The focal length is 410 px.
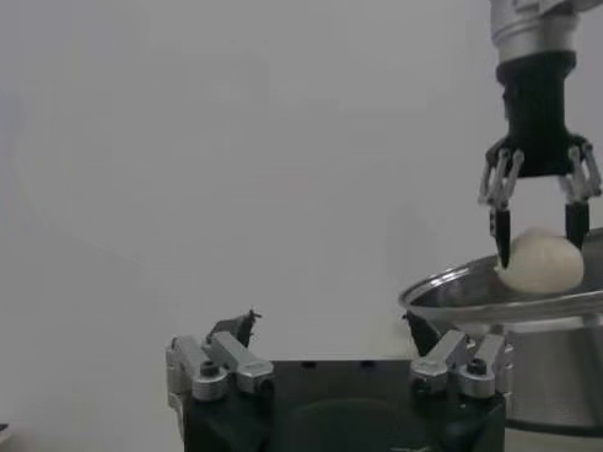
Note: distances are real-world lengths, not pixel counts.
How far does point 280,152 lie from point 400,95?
0.698 feet

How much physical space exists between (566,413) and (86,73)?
68.7 centimetres

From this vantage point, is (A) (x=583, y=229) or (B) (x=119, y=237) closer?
(A) (x=583, y=229)

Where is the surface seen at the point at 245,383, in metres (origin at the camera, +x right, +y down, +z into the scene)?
(-0.020, 0.056, 0.143)

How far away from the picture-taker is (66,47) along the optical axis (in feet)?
1.98

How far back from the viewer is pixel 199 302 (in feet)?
1.98

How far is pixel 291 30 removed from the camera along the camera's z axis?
0.63 metres

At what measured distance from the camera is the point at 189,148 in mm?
610

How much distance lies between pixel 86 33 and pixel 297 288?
0.49 m

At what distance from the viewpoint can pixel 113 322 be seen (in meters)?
0.60

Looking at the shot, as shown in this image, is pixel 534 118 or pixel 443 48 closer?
pixel 534 118

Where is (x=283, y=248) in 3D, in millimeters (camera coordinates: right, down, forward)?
(-27, 34, 613)

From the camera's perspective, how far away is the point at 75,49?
603 mm

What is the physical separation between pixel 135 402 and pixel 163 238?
0.795ft

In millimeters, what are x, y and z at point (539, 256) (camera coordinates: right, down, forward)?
(217, 27, 361)

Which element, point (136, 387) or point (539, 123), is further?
point (136, 387)

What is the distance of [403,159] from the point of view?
0.63 m

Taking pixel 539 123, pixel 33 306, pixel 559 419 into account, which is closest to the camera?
pixel 559 419

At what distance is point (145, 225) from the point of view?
0.60 meters

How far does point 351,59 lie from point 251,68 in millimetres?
158

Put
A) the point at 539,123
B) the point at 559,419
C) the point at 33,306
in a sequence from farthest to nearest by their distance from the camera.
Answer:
the point at 33,306 → the point at 539,123 → the point at 559,419

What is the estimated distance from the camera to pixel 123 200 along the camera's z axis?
1.973ft

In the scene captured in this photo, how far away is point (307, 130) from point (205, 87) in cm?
16.7
